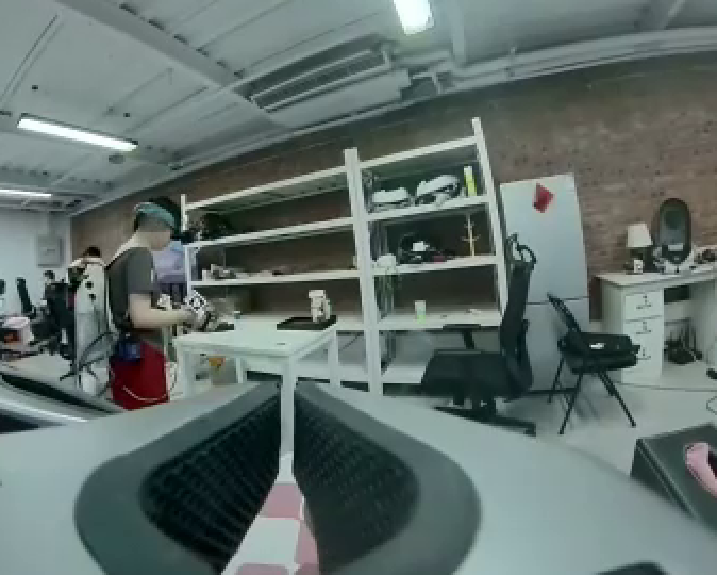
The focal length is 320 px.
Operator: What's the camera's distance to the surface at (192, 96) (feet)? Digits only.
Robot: 8.5
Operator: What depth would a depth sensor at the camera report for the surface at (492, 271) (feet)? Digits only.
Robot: 9.5
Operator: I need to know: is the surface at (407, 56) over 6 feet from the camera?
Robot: Yes
